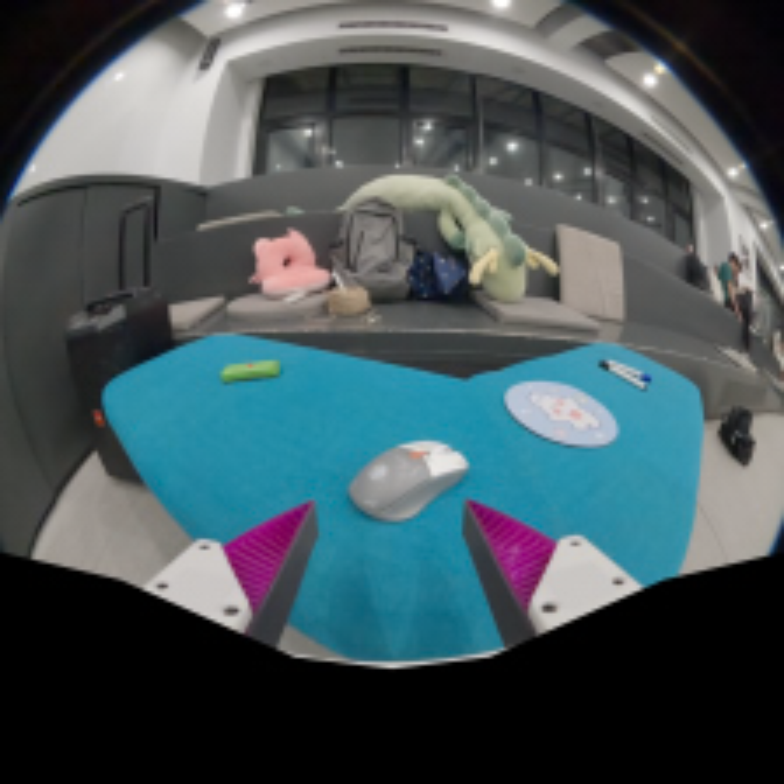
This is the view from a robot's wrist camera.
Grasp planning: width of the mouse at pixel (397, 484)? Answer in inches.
~2.4 in.
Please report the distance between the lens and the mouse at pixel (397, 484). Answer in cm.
~26.9 cm.
